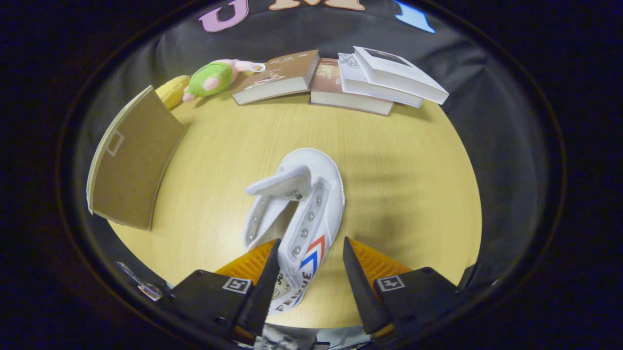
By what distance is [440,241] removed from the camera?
188 millimetres

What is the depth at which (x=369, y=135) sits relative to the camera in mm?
266

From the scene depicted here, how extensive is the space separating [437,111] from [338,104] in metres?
0.320

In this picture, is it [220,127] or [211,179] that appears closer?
[211,179]

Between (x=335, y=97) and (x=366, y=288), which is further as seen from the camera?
(x=335, y=97)

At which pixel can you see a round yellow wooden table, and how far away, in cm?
[399,194], 22.1 cm

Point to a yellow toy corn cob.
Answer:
(172, 91)

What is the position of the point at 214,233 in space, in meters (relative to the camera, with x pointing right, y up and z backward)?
(-0.156, -0.092, -0.199)

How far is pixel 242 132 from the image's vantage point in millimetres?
272

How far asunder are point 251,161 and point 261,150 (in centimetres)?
2.6

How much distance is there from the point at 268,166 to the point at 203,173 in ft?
0.426

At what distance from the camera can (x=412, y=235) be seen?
196mm

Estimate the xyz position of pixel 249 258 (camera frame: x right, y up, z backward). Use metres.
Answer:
(-0.053, -0.071, -0.107)

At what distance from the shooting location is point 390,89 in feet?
0.744

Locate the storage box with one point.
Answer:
[131, 160]

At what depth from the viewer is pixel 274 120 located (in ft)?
0.925

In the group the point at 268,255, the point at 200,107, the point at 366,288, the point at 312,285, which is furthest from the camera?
the point at 200,107

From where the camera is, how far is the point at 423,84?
18.0 cm

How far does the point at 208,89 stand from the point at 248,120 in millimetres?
163

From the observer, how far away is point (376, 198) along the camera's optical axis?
219mm

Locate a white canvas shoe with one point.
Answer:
[303, 204]
